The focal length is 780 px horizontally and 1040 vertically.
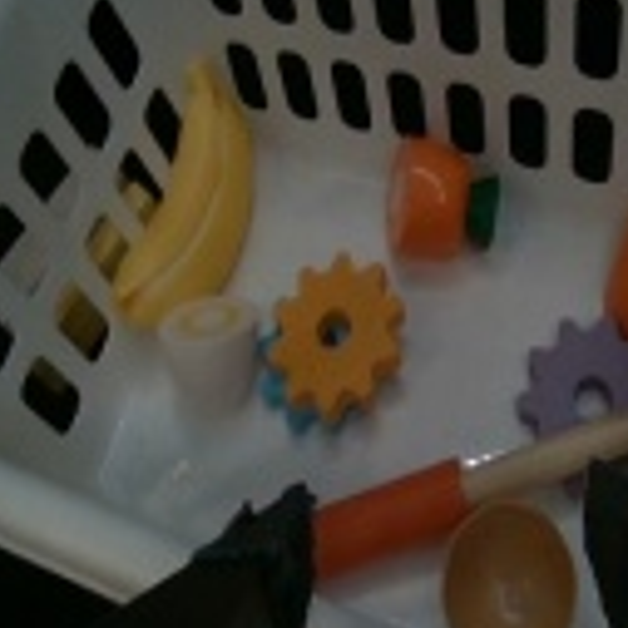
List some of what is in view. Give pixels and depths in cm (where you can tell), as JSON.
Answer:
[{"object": "banana", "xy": [190, 200], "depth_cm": 32.6}, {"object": "carrot", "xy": [427, 205], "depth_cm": 29.6}, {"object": "brown gear-shaped toy", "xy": [338, 338]}, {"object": "eggshell", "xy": [511, 595]}]

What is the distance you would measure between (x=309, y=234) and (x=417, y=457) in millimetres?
95

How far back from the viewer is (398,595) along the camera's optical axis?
0.27 meters

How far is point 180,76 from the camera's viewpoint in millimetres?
337

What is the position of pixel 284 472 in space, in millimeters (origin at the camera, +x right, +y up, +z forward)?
(-11, -46, 303)

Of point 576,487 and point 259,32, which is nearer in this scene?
point 576,487

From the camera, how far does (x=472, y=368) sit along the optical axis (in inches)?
11.71

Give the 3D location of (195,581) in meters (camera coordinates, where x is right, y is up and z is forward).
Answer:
(-0.016, -0.027, 0.106)

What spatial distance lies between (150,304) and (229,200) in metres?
0.05

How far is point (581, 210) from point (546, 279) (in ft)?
0.08

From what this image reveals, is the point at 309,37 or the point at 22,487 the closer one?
the point at 22,487

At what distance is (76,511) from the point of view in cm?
18.7

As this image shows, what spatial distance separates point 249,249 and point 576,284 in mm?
140

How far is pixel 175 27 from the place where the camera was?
0.33m

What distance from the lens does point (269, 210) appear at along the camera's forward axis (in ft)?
1.16

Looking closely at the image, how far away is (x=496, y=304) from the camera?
0.31 m

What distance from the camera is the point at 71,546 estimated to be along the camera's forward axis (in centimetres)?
18.5

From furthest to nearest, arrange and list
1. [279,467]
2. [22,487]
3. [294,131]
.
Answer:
[294,131], [279,467], [22,487]
